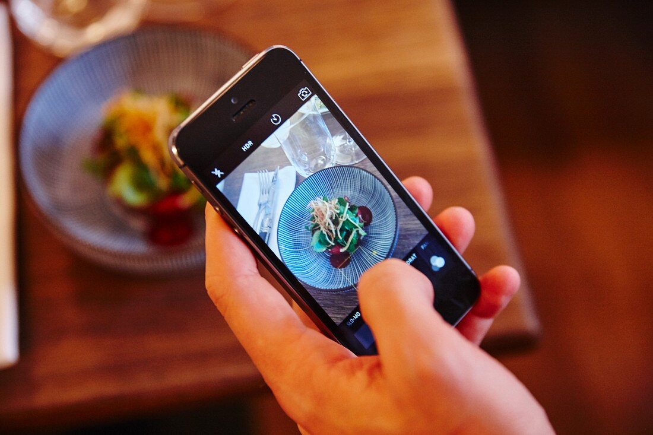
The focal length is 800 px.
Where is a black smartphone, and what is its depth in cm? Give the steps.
Pixel: (313, 194)
Edge pixels: (214, 95), (451, 323)
Apparent span = √((451 − 214)² + (323 − 95)²) = 329 px
True span ≈ 11.8 cm
Distance = focal length × true span ÷ apparent span = 800 × 11.8 ÷ 329 = 28.7 cm
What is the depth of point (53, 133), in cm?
37.5
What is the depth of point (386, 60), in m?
0.396
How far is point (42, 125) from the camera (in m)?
0.369
